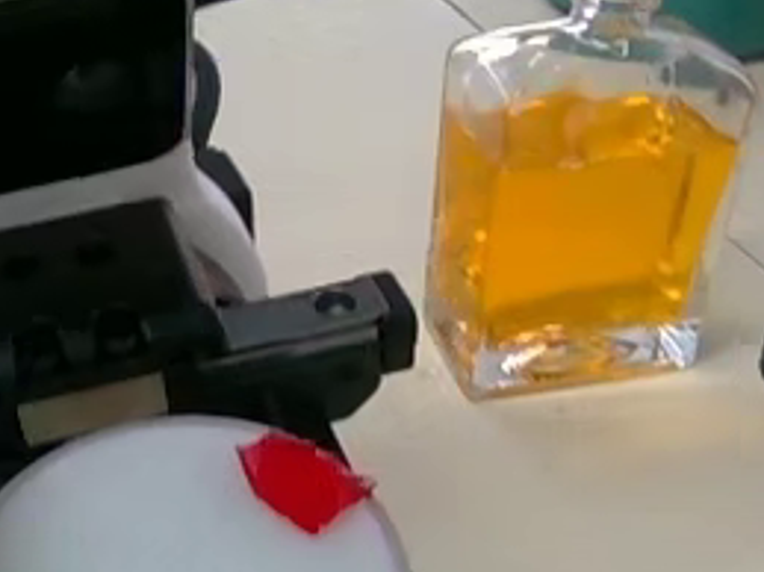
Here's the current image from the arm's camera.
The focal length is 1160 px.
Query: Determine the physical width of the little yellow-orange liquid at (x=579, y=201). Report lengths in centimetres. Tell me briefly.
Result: It's about 9.1 cm across.
